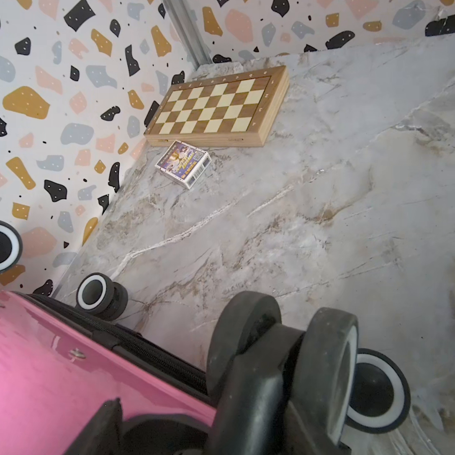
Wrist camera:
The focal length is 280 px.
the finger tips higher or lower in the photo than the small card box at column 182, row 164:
Lower.
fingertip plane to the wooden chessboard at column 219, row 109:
441mm.
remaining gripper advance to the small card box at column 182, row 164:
406mm.
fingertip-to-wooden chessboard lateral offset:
Right: 26mm.
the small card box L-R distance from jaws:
Left: 33mm.
